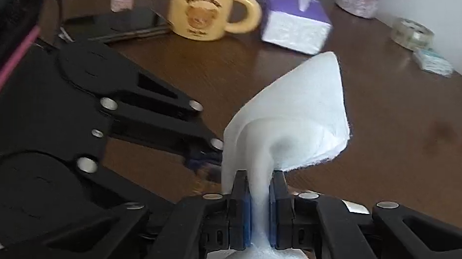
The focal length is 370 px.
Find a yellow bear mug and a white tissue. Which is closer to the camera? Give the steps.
Yellow bear mug: at (200, 3), depth ≈ 50.9 cm
White tissue: at (293, 125), depth ≈ 14.3 cm
Depths: 14.3 < 50.9
Closer: white tissue
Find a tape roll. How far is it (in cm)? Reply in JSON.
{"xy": [410, 34], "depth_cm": 75.3}
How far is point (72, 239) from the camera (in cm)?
7.0
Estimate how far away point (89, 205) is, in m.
0.129
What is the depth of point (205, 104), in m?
0.419
